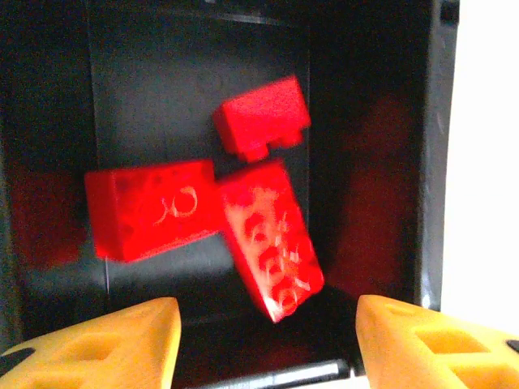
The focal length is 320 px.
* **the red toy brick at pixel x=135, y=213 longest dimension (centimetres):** 4.8
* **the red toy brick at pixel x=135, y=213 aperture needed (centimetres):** 3.3
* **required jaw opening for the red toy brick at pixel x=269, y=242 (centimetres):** 3.3
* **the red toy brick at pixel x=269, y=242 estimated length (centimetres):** 6.5
